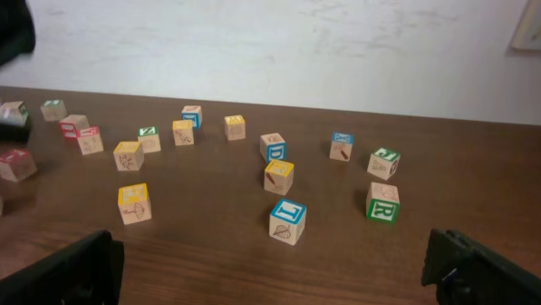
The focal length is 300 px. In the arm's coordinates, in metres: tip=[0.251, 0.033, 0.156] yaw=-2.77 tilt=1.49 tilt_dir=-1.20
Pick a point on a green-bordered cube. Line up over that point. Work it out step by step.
Green-bordered cube: pixel (382, 201)
Going straight down, the gripper lands: below the image
Offset right in the image ≈ 0.140 m
Offset up in the image ≈ 0.191 m
Image right, in the arm's axes = (cos(yaw), sin(yaw)) = (cos(-2.77), sin(-2.77)) = (-0.932, -0.363)
Image up, in the arm's axes = (-sin(yaw), cos(yaw)) = (0.363, -0.932)
Move = offset right * image right + offset up * image up = 0.140 * (-0.932, -0.363) + 0.191 * (0.363, -0.932) = (-0.061, -0.229) m
New position = tip + move = (0.251, 0.033) + (-0.061, -0.229) = (0.190, -0.196) m
Length of the move = sqrt((-0.061)^2 + (-0.229)^2) = 0.237 m
Lined up already (within 0.02 m)? 0.237 >= 0.02, so no
